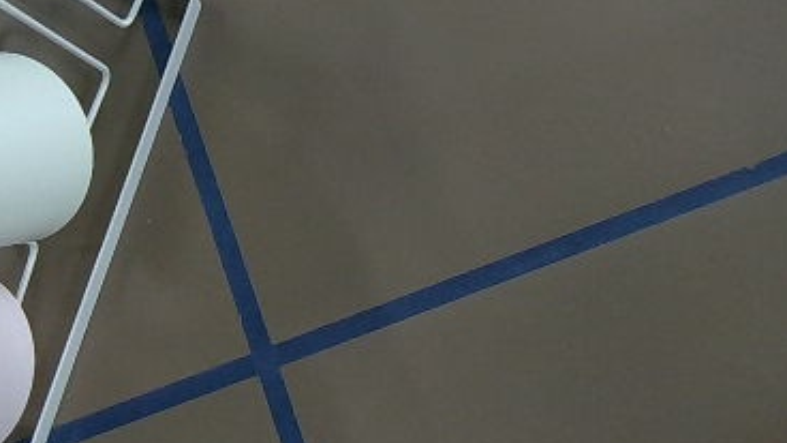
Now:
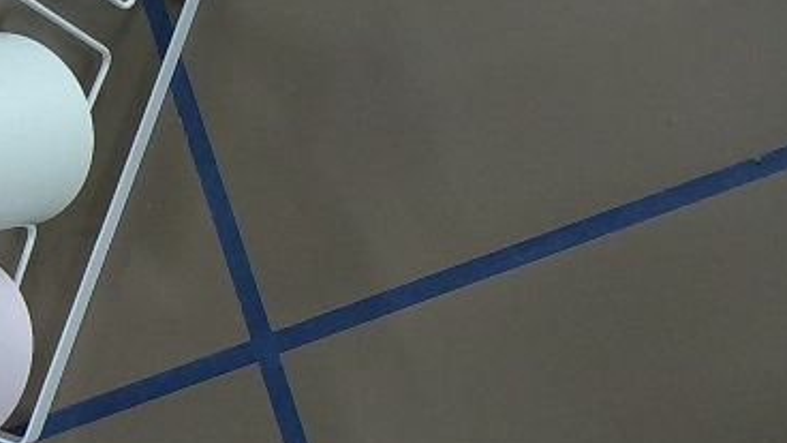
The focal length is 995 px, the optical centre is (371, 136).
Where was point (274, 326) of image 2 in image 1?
[274, 339]
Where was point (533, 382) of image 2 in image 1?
[531, 391]
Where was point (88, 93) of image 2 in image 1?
[88, 110]
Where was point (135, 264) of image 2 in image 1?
[136, 279]
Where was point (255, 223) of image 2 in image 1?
[254, 237]
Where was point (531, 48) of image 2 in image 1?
[525, 60]
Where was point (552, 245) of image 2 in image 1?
[549, 255]
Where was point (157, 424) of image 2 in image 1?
[159, 438]
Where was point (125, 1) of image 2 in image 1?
[123, 19]
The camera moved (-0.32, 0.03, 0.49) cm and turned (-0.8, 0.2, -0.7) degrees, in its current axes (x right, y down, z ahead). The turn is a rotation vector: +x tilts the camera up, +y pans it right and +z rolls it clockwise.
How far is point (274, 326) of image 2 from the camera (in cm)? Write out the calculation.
Same point in image 1: (274, 339)
Lens distortion: small
Corrected for the turn = (274, 339) rotated by (0.8, -0.2, 0.7) degrees = (268, 323)
Parallax in x = 268 − 274 = -6 px, too small to triangulate
Depth ≈ 44.5 cm
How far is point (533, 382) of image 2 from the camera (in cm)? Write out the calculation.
Same point in image 1: (531, 391)
Lens distortion: small
Corrected for the turn = (531, 391) rotated by (0.8, -0.2, 0.7) degrees = (524, 378)
Parallax in x = 524 − 533 = -9 px, too small to triangulate
Depth ≈ 43.1 cm
